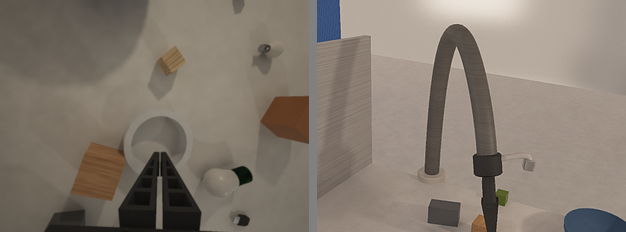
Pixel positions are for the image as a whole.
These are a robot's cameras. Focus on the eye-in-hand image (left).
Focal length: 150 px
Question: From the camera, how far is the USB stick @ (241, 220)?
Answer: I'd estimate 0.264 metres.

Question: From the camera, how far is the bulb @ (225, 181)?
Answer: I'd estimate 0.209 metres.

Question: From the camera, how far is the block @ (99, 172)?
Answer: I'd estimate 0.160 metres.

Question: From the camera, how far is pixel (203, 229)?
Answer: I'd estimate 0.257 metres.

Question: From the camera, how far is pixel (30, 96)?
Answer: I'd estimate 0.174 metres.

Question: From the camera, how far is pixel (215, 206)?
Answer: I'd estimate 0.257 metres.

